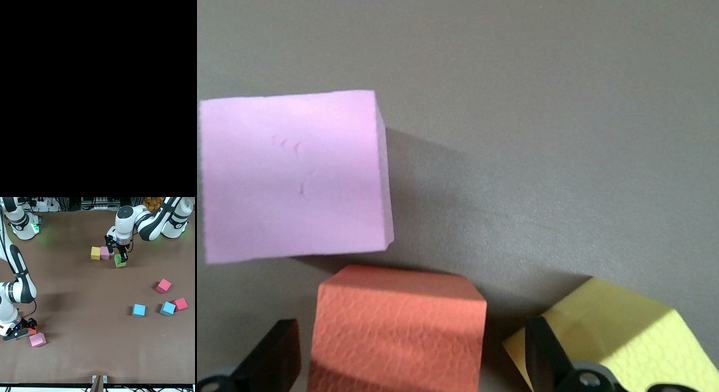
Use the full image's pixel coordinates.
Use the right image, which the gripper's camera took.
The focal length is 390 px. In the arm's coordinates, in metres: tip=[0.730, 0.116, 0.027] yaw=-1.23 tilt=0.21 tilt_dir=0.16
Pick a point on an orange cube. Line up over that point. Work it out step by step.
Orange cube: pixel (399, 341)
Going straight down, the gripper lands at: (413, 323)
Offset right in the image ≈ -0.004 m
Offset up in the image ≈ 0.003 m
Image right, in the arm's axes = (cos(yaw), sin(yaw)) = (cos(-1.23), sin(-1.23)) = (0.334, -0.942)
Image up, in the arm's axes = (-sin(yaw), cos(yaw)) = (0.942, 0.334)
Move = offset right · image right + offset up · image up = -0.004 · (0.334, -0.942) + 0.003 · (0.942, 0.334) = (0.001, 0.005) m
New position = tip + move = (0.730, 0.116) + (0.001, 0.005) = (0.731, 0.121) m
Length of the move = √(0.001² + 0.005²) = 0.005 m
Already lined up (within 0.02 m)? 0.005 < 0.02, so yes
